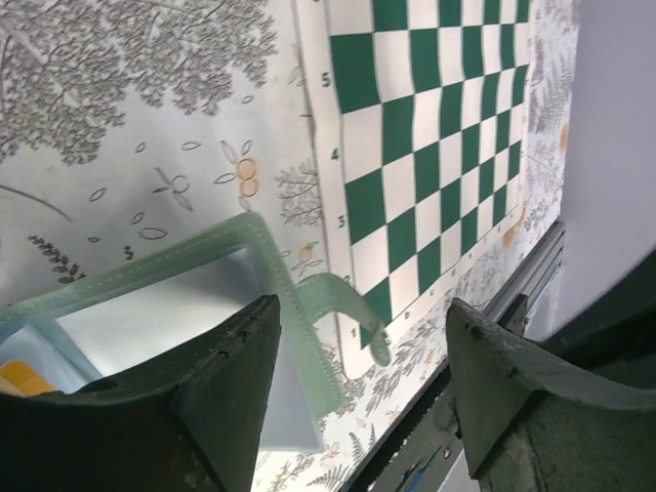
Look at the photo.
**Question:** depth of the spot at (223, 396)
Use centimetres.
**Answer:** 9.3 centimetres

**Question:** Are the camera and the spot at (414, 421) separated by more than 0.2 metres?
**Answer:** yes

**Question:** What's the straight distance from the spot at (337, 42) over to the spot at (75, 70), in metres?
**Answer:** 0.122 metres

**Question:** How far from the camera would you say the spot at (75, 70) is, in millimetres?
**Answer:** 138 millimetres

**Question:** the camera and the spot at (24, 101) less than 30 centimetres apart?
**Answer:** yes

